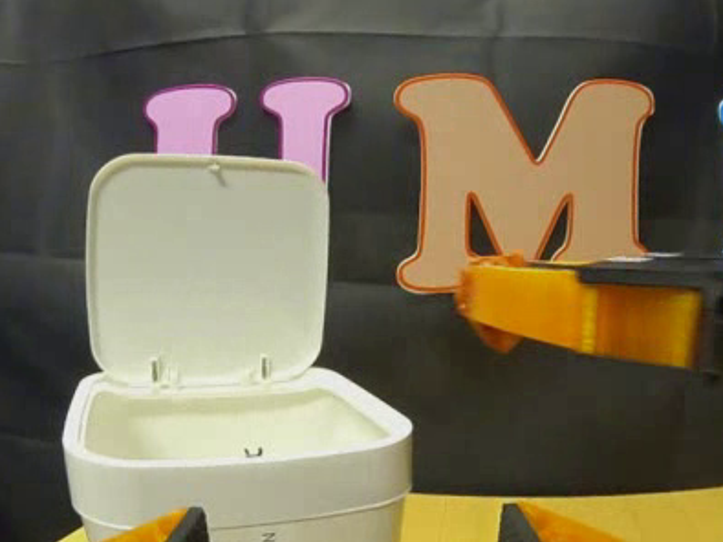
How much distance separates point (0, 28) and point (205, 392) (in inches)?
34.87

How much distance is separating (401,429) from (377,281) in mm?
423

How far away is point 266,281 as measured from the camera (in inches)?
17.19

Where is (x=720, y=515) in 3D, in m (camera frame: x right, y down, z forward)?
(0.444, 0.354, 0.560)

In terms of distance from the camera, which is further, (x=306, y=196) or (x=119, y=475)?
(x=306, y=196)

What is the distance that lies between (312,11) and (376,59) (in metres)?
0.128

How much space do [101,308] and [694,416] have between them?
72.6cm

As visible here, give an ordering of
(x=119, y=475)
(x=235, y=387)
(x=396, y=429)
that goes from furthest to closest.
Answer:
(x=235, y=387)
(x=396, y=429)
(x=119, y=475)

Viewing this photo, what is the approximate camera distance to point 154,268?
0.395 m

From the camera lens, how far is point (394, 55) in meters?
0.704

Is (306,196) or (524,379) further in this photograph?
(524,379)

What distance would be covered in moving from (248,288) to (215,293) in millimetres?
26

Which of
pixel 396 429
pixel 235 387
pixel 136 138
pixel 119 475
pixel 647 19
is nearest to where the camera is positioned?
pixel 119 475

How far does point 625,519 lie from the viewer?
59.7 cm

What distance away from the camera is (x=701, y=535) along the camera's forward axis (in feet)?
1.716

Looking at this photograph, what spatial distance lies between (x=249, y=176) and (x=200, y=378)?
0.176 metres

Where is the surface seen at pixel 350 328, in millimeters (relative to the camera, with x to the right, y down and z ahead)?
(-14, 84, 737)

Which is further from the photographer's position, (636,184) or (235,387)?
(636,184)

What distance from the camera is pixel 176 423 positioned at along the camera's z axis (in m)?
0.408

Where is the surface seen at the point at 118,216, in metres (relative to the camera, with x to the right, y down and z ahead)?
(-0.169, -0.041, 0.375)

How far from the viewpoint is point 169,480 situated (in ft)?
0.771

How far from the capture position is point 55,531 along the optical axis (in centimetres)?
81.8

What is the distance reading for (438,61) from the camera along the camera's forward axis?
2.277 ft
